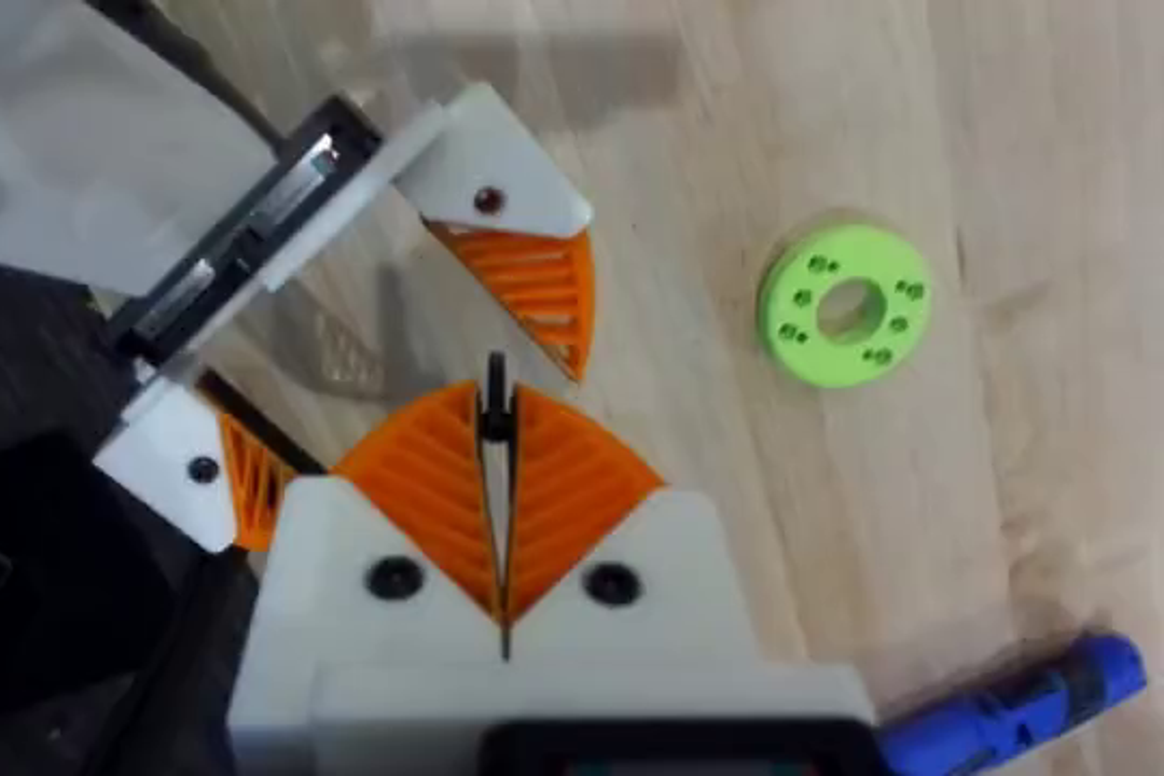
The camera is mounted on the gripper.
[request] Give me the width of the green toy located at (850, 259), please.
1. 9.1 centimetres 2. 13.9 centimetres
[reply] 1
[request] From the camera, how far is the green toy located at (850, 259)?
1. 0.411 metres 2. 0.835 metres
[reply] 1
